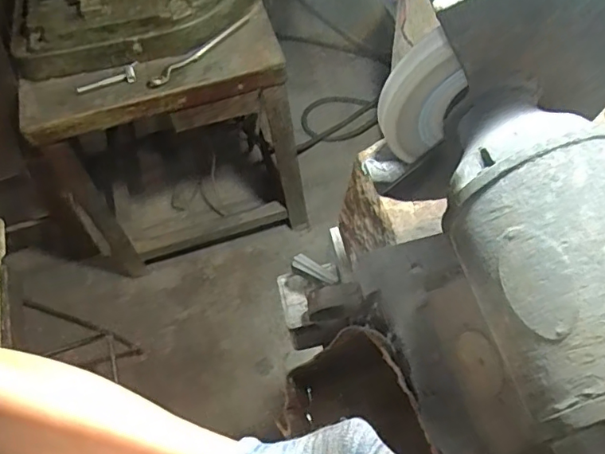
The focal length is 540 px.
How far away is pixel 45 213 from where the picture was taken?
144.4 centimetres

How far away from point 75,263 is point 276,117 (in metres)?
0.813

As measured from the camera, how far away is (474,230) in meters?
0.406

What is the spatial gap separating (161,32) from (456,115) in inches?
29.16

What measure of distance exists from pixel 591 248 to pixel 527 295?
50 mm

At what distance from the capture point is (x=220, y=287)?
153.0 centimetres

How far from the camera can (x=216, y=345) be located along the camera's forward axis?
1.418 meters

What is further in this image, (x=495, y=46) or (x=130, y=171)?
(x=130, y=171)

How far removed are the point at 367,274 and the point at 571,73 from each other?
0.311 metres

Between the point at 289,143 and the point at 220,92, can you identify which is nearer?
the point at 220,92

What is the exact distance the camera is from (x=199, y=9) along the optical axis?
1.057 meters

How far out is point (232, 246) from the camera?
159.5cm

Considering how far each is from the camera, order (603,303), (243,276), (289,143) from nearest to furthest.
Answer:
(603,303)
(289,143)
(243,276)

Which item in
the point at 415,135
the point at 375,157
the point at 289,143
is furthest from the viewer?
the point at 289,143

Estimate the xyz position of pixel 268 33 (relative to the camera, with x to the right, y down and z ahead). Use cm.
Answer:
(-6.9, -39.7, 109.6)

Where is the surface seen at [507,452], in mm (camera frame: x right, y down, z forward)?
(191, 211, 500)

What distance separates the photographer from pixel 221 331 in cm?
145.2

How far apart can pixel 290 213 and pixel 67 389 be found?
1206 mm

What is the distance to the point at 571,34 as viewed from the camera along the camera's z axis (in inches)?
17.04

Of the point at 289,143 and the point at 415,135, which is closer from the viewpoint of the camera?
the point at 415,135

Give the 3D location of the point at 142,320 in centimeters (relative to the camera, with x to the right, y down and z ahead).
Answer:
(-44.3, 25.8, 147.9)

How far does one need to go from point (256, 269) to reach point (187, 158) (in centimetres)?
54.6

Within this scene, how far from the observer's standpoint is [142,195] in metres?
1.806
